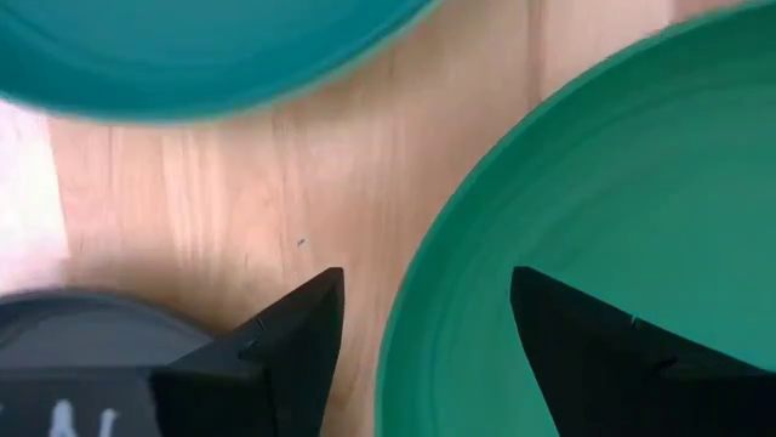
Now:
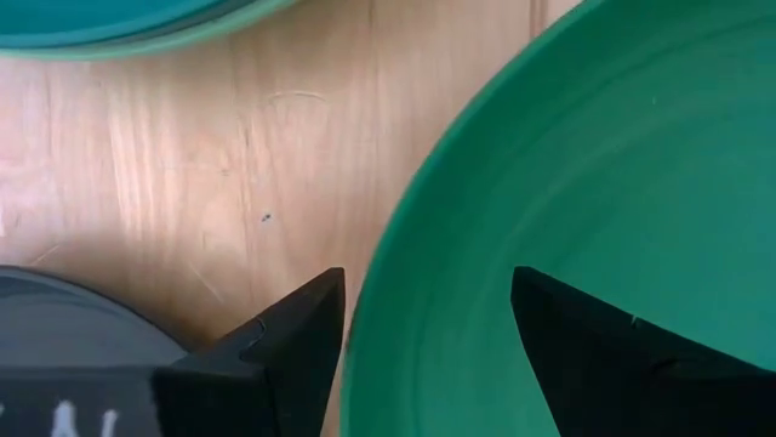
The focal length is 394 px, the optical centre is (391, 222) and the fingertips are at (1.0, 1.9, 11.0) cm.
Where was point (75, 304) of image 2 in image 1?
[135, 317]
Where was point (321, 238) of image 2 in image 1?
[350, 257]
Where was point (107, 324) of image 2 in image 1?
[162, 334]
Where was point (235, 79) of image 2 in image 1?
[275, 127]
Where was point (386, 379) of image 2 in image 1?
[407, 378]
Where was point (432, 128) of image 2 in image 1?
[444, 164]
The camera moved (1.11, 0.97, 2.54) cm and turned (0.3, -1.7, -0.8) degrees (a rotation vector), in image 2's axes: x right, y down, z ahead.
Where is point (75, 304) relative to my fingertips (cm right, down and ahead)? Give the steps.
In image 1: (135, 317)
Lens distortion: small
With the camera's turn undone = (135, 317) rotated by (-0.3, 1.7, 0.8) degrees = (150, 314)
Shift in x = 150 - 75 = 75 px
Pixels from centre = 150 - 391 = -241 px
Depth = (focal length * move right - pixels from centre * move ahead) / shift = (394 * 1.11 - (-241) * 2.54) / 75 = (437.34 - (-612.14)) / 75 = 1049.48 / 75 = 14.0 cm
Right of the camera ~ -11.4 cm
Down from the camera ~ 2.9 cm
From the fingertips = (right, down, depth) - fingertips = (-11.4, 2.9, 14.0) - (1.0, 1.9, 11.0) = (-12.4, 1.0, 3.0) cm
Between the fingers? no
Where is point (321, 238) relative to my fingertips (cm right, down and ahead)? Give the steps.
In image 1: (350, 257)
Lens distortion: small
With the camera's turn undone = (350, 257) rotated by (-0.3, 1.7, 0.8) degrees = (361, 258)
Shift in x = 361 - 321 = 40 px
Pixels from centre = 361 - 391 = -30 px
Depth = (focal length * move right - pixels from centre * move ahead) / shift = (394 * 1.11 - (-30) * 2.54) / 40 = (437.34 - (-76.2)) / 40 = 513.54 / 40 = 12.8 cm
Right of the camera = (x - centre x) * depth / focal length = (321 - 391) * 12.8 / 394 = -2.3 cm
Down from the camera = (y - centre y) * depth / focal length = (238 - 222) * 12.8 / 394 = 0.5 cm
From the fingertips = (right, down, depth) - fingertips = (-2.3, 0.5, 12.8) - (1.0, 1.9, 11.0) = (-3.3, -1.4, 1.8) cm
Between the fingers? no
